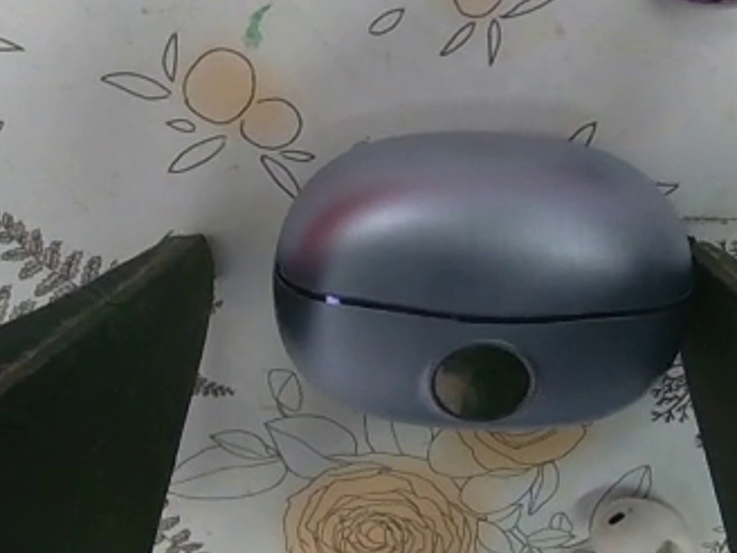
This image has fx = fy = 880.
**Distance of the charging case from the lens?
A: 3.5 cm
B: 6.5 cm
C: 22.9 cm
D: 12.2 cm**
D

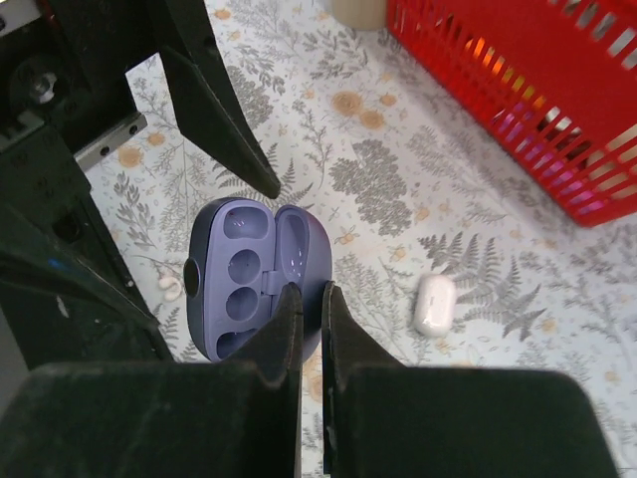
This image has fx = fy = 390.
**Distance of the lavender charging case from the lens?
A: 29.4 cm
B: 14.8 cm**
B

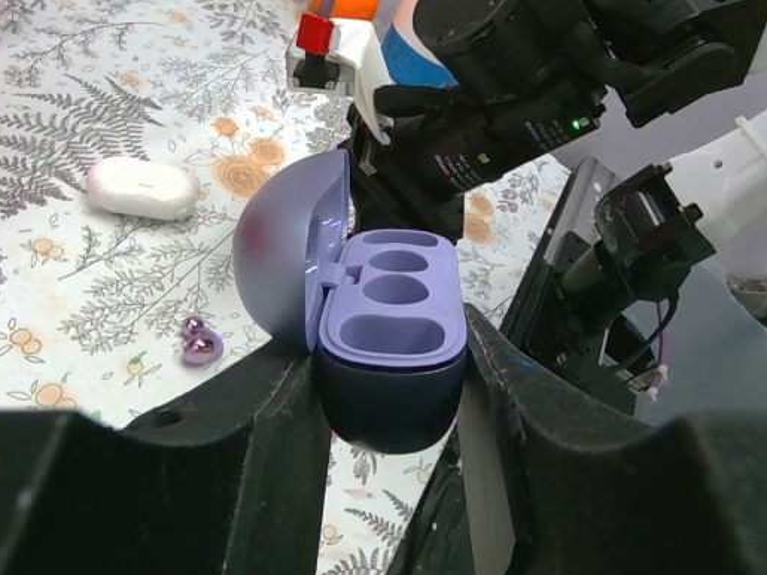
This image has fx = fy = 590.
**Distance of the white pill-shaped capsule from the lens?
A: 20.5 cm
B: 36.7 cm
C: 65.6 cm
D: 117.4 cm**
B

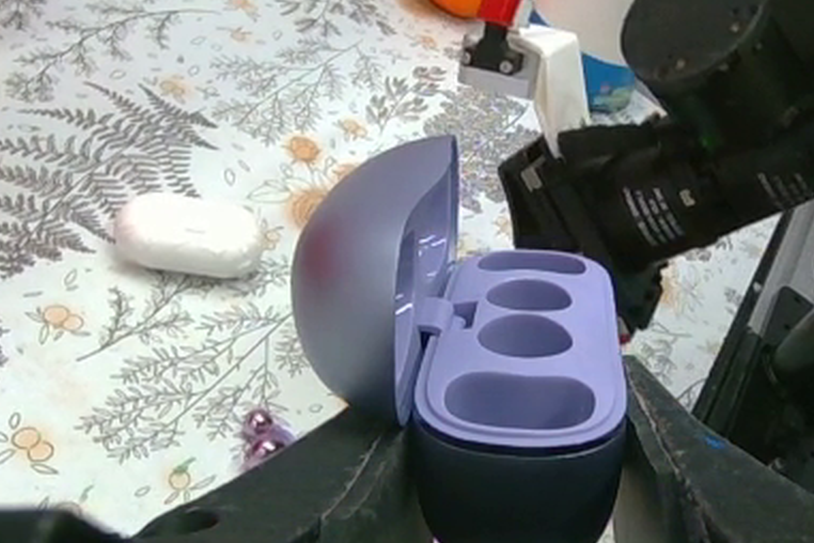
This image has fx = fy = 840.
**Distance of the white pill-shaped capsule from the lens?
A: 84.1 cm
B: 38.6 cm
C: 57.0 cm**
B

